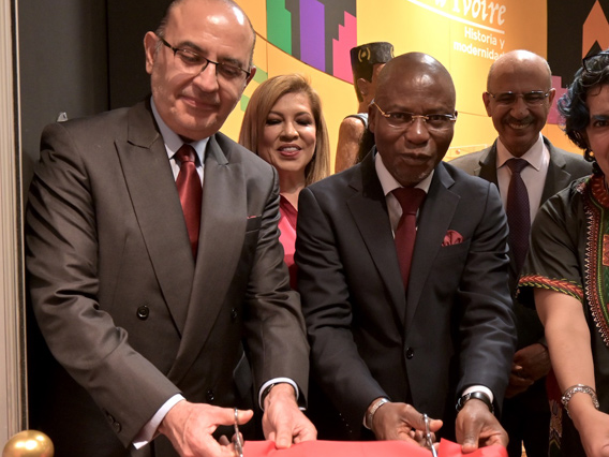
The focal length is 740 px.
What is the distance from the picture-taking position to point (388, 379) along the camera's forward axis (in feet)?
6.41

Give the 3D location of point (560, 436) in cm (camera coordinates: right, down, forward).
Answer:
(69, 56, 191)

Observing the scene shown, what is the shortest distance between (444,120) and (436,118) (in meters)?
0.03

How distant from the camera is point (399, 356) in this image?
196 centimetres

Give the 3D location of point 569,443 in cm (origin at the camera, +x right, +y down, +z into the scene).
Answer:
(70, 57, 187)

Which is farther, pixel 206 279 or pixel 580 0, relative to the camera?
pixel 580 0

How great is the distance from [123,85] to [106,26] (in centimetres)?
22

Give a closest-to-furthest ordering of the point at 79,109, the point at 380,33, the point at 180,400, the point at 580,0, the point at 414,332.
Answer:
the point at 180,400, the point at 414,332, the point at 79,109, the point at 380,33, the point at 580,0

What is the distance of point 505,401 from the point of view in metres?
2.46

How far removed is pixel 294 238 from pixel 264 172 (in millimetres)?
523

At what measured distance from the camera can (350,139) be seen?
2985mm

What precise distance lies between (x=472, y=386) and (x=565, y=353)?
0.25m

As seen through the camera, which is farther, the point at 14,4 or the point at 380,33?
the point at 380,33

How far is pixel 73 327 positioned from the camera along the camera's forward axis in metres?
1.64

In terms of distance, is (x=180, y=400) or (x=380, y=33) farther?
(x=380, y=33)

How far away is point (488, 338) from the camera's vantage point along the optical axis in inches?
76.2

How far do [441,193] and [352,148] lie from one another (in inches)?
38.1

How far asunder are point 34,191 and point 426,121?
999 millimetres

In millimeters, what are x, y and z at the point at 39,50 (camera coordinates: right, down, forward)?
(-679, -457, 2019)

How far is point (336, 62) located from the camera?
5381 mm

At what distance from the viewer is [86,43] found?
94.3 inches

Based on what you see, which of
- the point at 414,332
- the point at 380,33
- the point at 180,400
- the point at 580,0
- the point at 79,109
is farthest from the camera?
the point at 580,0

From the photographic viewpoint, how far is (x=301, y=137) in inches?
106
